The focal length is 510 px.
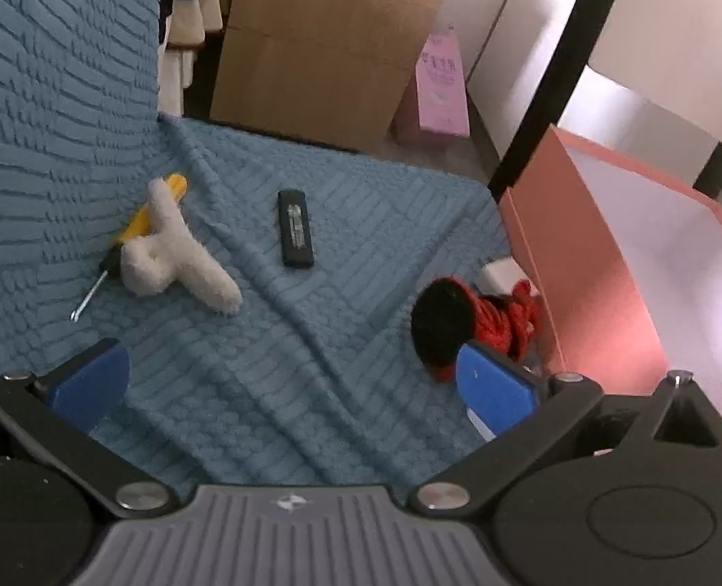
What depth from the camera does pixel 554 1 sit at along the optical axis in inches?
43.37

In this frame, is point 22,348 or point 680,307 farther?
point 680,307

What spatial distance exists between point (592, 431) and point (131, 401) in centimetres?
27.5

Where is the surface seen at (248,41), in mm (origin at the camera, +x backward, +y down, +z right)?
(-950, -521, -226)

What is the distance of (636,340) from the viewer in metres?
0.322

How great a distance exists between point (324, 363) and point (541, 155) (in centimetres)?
31.3

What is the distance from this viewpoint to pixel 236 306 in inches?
14.18

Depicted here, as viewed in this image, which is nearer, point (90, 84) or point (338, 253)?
point (90, 84)

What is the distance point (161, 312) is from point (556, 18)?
120.9 cm

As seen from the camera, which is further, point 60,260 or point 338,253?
point 338,253

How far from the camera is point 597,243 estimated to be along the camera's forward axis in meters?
0.387

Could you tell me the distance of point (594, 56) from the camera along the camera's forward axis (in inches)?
17.88

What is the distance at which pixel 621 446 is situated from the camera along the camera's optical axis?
73 millimetres

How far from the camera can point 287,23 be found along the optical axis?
925mm

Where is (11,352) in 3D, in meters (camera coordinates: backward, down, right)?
(-0.222, 0.037, -0.180)

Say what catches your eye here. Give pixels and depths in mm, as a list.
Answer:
- clip [492, 319]: 362 mm
- screwdriver [137, 226]: 366 mm
- chair [704, 2]: 403 mm
- pink box [601, 302]: 369 mm

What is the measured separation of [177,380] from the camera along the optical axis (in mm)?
320

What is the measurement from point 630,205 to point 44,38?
60.5 cm
